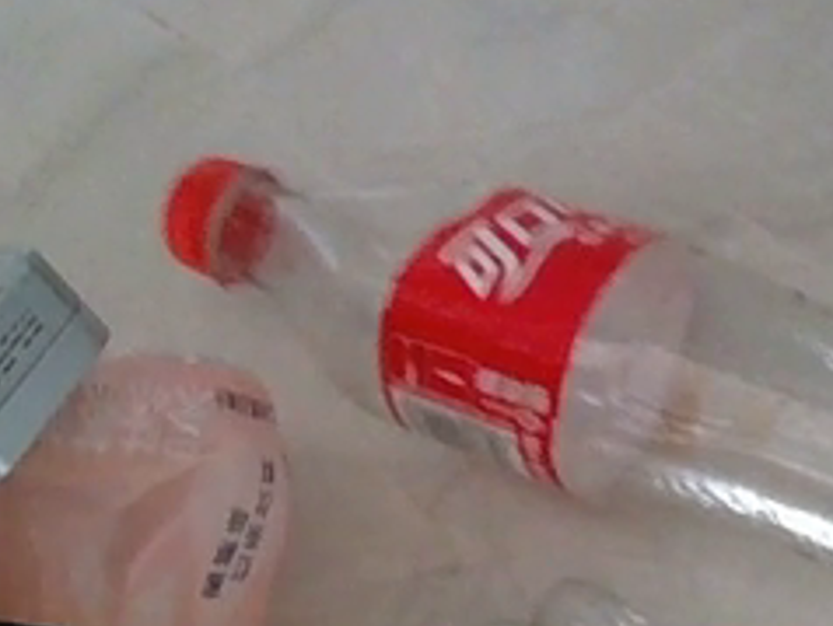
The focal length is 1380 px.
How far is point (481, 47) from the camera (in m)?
0.381
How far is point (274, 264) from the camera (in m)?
0.350
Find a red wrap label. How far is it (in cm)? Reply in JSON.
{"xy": [495, 299], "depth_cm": 29.0}
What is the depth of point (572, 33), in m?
0.373
